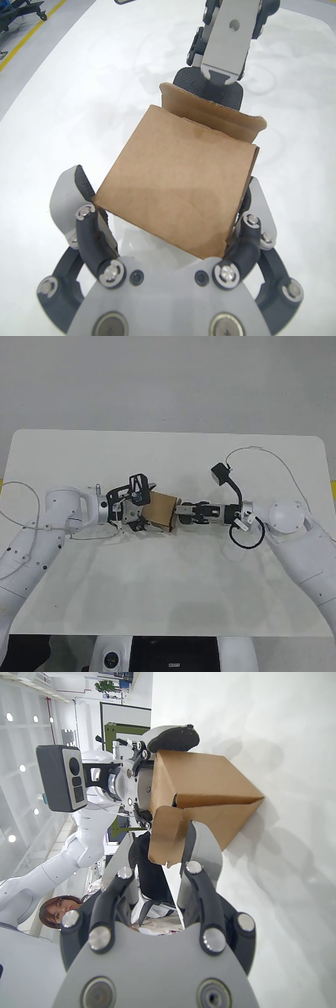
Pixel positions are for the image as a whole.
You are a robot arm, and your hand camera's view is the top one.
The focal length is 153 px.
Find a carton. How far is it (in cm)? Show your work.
Location: (181, 187)
Edge pixels: (155, 235), (205, 99)
Apparent size = sqrt((205 - 155)**2 + (235 - 99)**2) = 145 px
Actual size ~ 8.1 cm
Depth = focal length * actual size / apparent size = 153 * 8.1 / 145 = 8.5 cm
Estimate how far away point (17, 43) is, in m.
1.36
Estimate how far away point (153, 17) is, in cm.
30.2
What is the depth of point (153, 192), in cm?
8.6
